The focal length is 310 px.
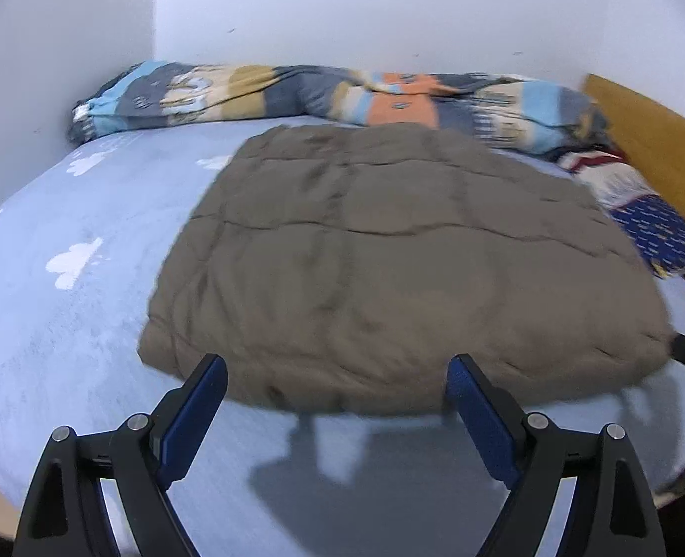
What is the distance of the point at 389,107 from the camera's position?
659mm

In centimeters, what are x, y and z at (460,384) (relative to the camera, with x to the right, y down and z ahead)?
(4.1, 3.7, 9.8)

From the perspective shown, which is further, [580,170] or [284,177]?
[580,170]

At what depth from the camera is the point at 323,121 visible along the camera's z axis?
27.78 inches

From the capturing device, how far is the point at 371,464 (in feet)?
0.568

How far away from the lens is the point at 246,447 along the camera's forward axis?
171 mm

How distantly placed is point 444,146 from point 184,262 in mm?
264

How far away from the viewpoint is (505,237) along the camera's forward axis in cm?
20.0

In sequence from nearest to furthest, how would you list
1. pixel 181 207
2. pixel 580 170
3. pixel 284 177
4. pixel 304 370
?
pixel 304 370
pixel 284 177
pixel 181 207
pixel 580 170

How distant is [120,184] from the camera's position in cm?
40.9

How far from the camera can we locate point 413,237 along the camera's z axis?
0.647ft

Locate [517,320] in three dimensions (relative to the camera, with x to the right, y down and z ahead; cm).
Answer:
(10.5, 2.6, 16.2)

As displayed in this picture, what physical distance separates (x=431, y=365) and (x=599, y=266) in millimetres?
195

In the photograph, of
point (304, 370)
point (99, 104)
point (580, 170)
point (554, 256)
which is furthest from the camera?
point (580, 170)

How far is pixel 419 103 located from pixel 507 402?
772mm

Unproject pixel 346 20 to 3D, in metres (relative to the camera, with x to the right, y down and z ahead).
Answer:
(0.019, -0.965, 0.848)

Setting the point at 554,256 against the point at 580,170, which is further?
the point at 580,170

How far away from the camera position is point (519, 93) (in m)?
0.685

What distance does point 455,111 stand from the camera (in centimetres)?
66.9

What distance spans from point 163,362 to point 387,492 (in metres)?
0.160

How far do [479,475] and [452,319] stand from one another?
0.396ft

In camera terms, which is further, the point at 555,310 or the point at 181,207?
the point at 181,207

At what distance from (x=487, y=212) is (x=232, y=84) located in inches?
28.46
